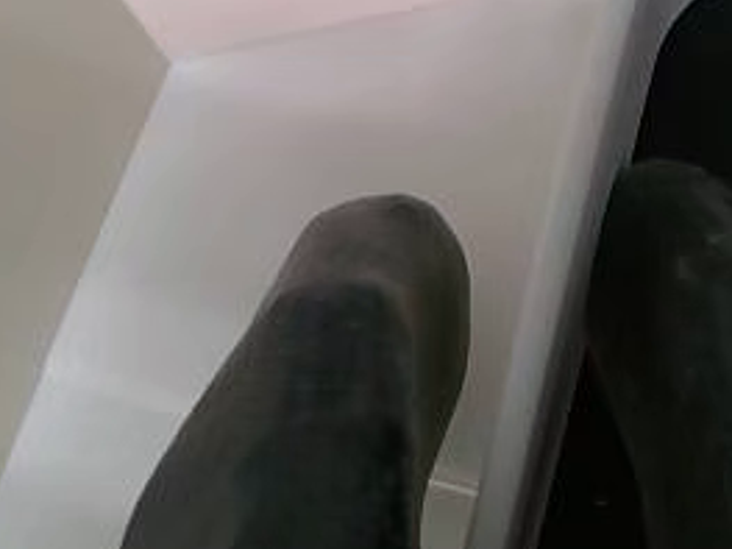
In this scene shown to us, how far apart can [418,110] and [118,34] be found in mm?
39

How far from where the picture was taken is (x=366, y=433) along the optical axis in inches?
2.55

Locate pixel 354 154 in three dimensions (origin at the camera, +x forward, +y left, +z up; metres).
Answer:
(0.139, 0.001, 0.015)

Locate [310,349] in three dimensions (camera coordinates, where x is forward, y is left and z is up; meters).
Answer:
(0.070, 0.003, -0.004)

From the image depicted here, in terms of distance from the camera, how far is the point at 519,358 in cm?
8.0

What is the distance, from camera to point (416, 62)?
5.46 inches

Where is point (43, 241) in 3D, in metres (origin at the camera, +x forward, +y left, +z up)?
(0.136, 0.038, 0.004)

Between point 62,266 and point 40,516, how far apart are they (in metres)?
0.029

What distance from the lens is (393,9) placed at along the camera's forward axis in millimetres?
140

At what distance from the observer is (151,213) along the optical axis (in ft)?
0.477

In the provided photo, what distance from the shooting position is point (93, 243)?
0.477 ft

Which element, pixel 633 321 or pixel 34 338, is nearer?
pixel 633 321

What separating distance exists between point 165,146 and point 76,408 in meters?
0.035

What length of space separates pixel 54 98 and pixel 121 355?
3.2 cm

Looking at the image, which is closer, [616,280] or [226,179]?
[616,280]

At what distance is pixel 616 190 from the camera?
9.2 centimetres

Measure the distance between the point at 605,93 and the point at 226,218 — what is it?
6.6 cm

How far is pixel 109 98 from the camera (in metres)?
0.143

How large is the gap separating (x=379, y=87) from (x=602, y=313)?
0.201 ft

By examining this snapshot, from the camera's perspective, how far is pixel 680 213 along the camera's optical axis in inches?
3.25
